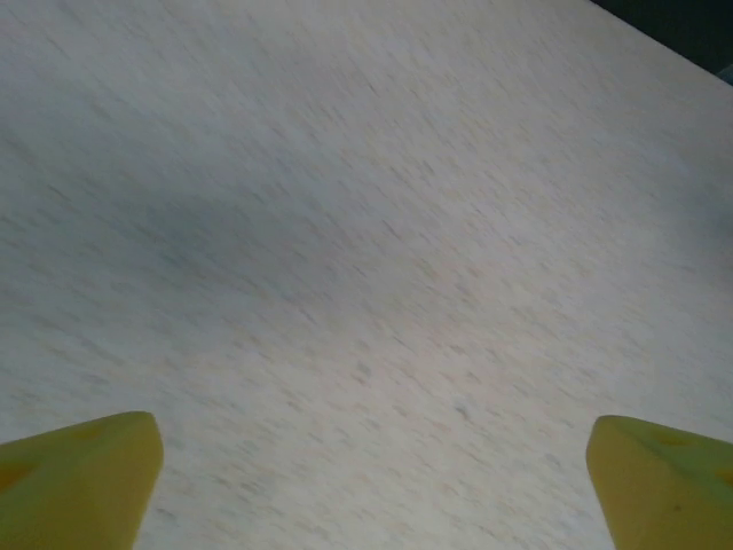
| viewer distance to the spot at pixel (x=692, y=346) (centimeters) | 36.6 |
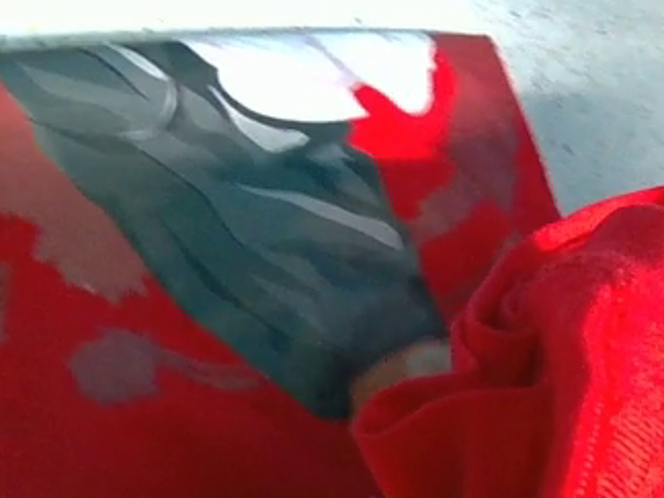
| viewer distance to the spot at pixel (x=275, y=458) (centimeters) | 17.5 |
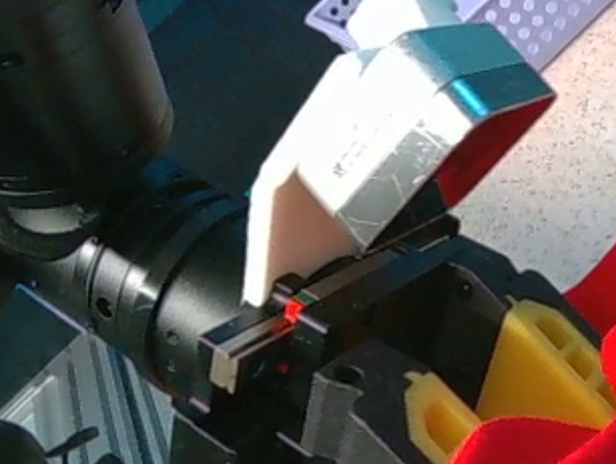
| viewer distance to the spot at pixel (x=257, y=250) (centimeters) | 18.7 |
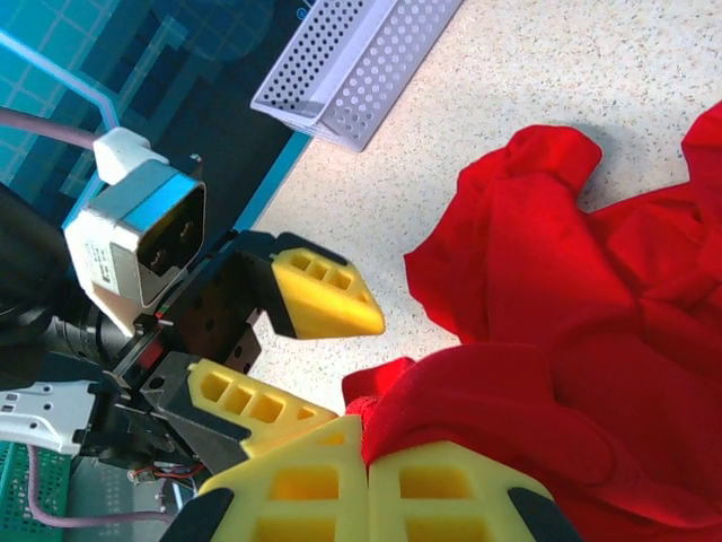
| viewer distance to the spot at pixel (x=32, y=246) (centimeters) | 19.9 |
